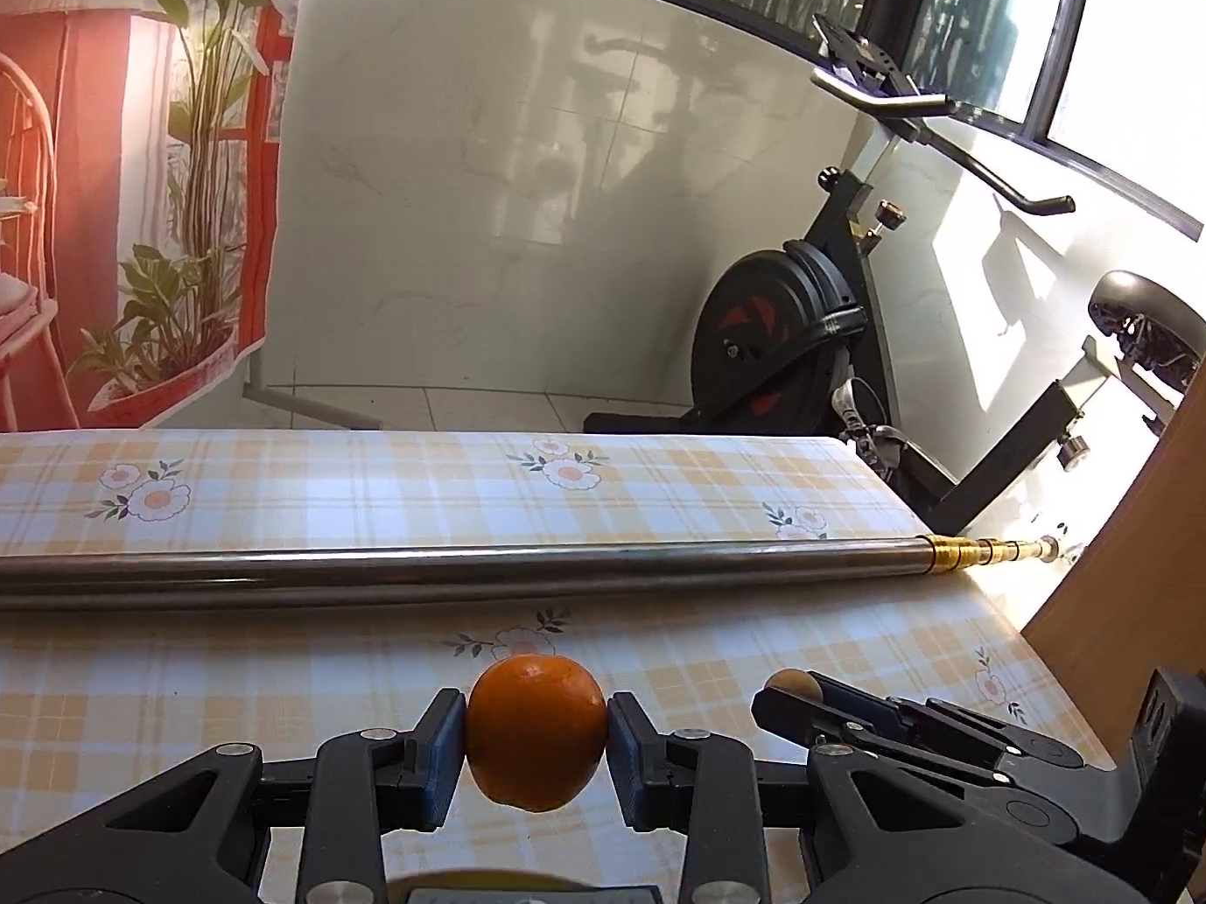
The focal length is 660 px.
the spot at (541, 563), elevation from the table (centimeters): 2.6
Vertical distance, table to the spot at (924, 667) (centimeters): 0.0
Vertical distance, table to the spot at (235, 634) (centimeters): 0.0
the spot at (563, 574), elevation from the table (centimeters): 2.1
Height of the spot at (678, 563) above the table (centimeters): 2.4
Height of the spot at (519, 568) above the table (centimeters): 2.4
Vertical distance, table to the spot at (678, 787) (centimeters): 14.8
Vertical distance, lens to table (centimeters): 23.4
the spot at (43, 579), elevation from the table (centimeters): 2.3
